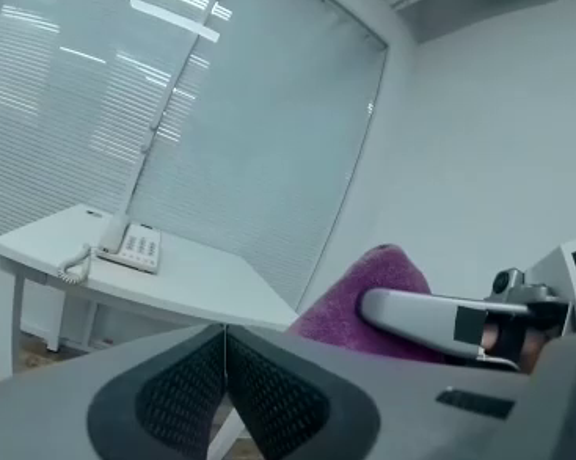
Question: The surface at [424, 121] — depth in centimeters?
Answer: ~133.2cm

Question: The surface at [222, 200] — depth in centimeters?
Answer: ~107.1cm

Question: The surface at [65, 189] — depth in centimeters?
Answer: ~71.1cm

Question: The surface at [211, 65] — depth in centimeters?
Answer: ~89.7cm

